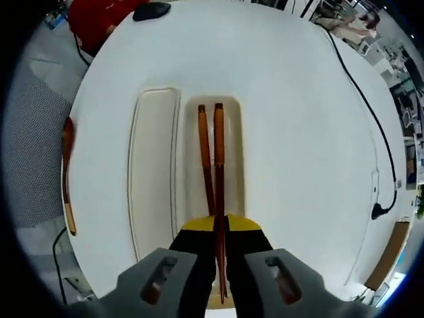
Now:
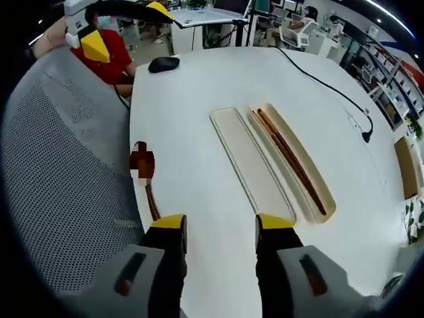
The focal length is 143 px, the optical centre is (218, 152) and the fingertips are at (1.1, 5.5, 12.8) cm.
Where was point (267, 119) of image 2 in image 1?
[220, 128]
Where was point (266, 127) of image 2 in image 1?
[205, 143]
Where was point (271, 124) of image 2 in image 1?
[221, 142]
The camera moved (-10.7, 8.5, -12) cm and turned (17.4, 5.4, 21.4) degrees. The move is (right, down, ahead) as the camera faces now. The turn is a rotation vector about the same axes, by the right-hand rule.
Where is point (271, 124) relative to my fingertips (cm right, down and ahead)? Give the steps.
Same point in image 1: (221, 142)
Lens distortion: small
Without the rotation = (221, 142) rotated by (-17.4, -5.4, -21.4) degrees = (212, 187)
Shift in y = 187 - 124 = 63 px
Pixels from centre = 187 - 152 = 35 px
Depth = (focal length × move down - pixels from centre × move ahead) / shift = (143 × 8.5 - 35 × (-12)) / 63 = (1215.5 - (-420)) / 63 = 1635.5 / 63 = 26.0 cm
Right of the camera ≈ 10.3 cm
Down from the camera ≈ -5.4 cm
From the fingertips = (right, down, depth) - fingertips = (10.3, -5.4, 26.0) - (1.1, 5.5, 12.8) = (9.2, -10.9, 13.2) cm
Between the fingers? no
